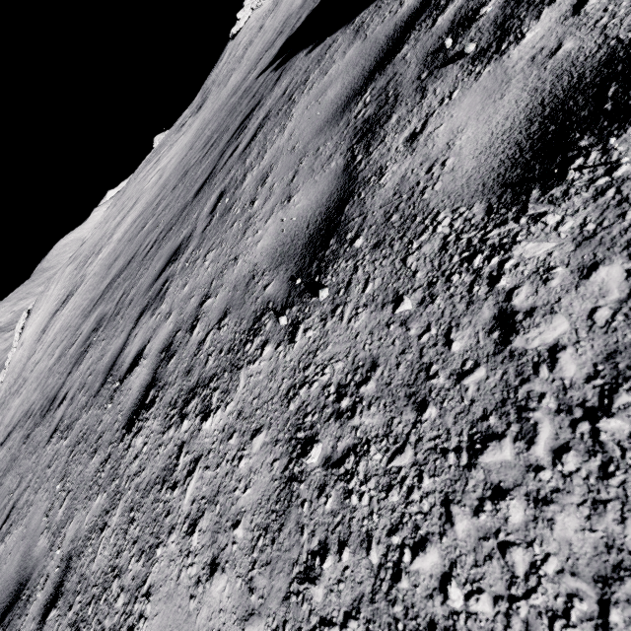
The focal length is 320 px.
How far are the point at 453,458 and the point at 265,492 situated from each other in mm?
757

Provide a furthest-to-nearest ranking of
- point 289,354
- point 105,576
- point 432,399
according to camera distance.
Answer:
point 105,576, point 289,354, point 432,399

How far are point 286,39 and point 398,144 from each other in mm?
12712

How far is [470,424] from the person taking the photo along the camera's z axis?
0.81 m

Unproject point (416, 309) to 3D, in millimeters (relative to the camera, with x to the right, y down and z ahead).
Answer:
(352, -22, 1100)

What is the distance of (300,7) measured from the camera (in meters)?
12.4

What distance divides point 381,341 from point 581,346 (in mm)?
565

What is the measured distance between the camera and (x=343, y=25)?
4113mm

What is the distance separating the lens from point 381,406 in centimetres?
103

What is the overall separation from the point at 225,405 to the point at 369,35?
11.1 feet

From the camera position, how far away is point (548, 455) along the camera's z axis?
675 mm

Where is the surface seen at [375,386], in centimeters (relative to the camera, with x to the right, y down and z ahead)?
(20, 24, 108)

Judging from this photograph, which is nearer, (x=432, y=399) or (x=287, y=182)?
(x=432, y=399)

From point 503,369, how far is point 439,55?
1885 mm

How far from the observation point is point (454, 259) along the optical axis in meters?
1.08

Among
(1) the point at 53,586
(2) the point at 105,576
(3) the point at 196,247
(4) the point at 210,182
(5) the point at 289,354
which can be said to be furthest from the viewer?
(4) the point at 210,182

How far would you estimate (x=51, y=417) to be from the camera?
20.5 feet

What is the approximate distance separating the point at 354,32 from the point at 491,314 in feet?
12.8

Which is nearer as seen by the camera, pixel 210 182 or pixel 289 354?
pixel 289 354

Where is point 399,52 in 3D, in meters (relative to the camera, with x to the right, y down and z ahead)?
(0.59, -1.83, 2.19)

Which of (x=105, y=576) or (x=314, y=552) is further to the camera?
(x=105, y=576)

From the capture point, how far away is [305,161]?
257 centimetres

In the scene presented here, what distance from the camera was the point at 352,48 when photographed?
304 centimetres
